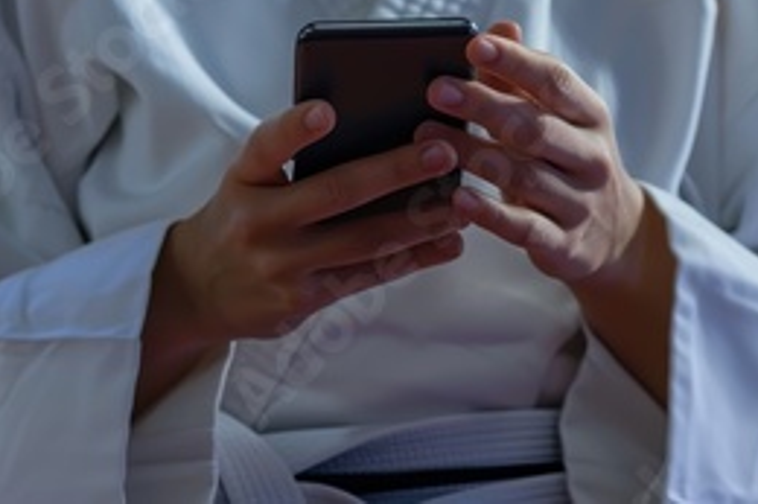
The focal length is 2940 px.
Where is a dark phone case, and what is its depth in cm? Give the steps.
Pixel: (377, 91)
Edge pixels: (339, 217), (400, 21)
Size in pixels = √((400 - 339)² + (217 - 21)²) = 205 px
True size ≈ 8.5 cm
Depth = focal length × true size / size in pixels = 2940 × 8.5 / 205 = 121.9 cm
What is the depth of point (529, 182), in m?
1.260
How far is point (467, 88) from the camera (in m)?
1.227
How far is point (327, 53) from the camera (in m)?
1.211
